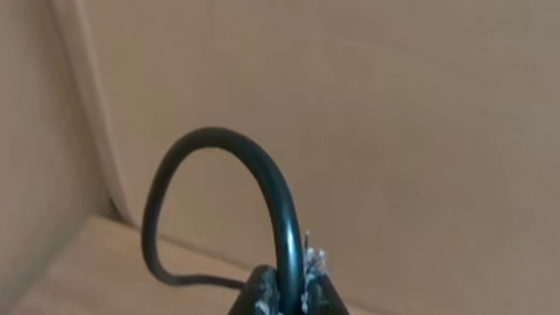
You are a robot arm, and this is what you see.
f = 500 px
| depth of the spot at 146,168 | 52.8 centimeters |
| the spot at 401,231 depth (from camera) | 44.1 centimeters |
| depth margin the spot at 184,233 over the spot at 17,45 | 14.4 centimeters |
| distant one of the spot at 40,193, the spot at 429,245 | The spot at 40,193 |
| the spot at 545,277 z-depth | 41.0 centimeters |
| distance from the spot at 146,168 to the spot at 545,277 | 38.9 centimeters |
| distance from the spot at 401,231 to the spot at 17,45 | 37.6 centimeters |
